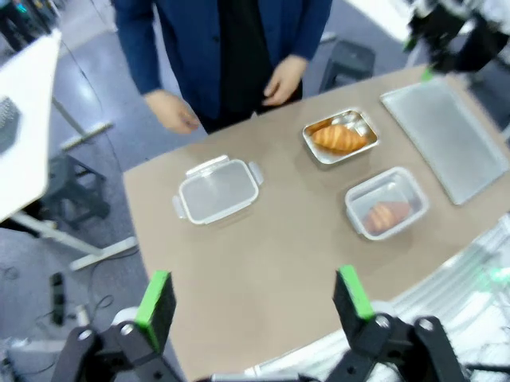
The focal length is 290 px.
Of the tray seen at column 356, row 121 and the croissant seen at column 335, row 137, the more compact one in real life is the croissant.
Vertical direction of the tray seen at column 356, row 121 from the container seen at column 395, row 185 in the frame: up
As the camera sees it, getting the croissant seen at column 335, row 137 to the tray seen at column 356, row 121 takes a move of 2.9 inches right, 2.2 inches up and 1.4 inches forward.
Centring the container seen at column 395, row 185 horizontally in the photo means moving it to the left.
